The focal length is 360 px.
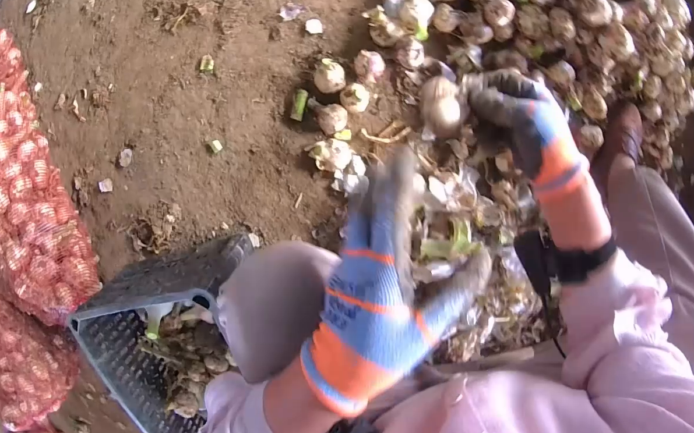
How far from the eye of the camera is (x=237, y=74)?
0.544 metres

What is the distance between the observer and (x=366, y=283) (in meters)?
0.199

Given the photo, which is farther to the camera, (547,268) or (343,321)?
(547,268)

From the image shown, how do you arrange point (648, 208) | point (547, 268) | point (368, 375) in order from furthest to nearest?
point (648, 208)
point (547, 268)
point (368, 375)

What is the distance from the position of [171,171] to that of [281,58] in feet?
0.927

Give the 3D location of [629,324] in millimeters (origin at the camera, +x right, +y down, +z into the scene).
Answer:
(252, 104, 236)

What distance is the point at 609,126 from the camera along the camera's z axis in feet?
1.803

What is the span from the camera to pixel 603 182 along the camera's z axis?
1.884ft

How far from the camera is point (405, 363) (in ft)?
0.648

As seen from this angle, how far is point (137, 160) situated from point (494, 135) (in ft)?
2.001

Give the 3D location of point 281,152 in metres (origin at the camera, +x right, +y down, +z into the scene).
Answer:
(-0.110, -0.107, 0.582)

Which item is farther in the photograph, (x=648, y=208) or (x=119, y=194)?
(x=119, y=194)

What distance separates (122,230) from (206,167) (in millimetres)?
237

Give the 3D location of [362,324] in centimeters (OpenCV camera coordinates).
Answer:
(0.9, 6.2, 19.8)

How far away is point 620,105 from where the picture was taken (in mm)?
531

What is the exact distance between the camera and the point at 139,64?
52.7 centimetres

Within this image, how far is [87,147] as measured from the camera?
573 mm

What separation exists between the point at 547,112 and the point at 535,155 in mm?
39

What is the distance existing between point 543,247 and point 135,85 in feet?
2.232

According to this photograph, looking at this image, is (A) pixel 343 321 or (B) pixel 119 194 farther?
(B) pixel 119 194

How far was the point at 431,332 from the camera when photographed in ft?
0.642

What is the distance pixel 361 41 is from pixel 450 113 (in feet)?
1.107

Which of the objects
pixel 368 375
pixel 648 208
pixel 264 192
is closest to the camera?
pixel 368 375
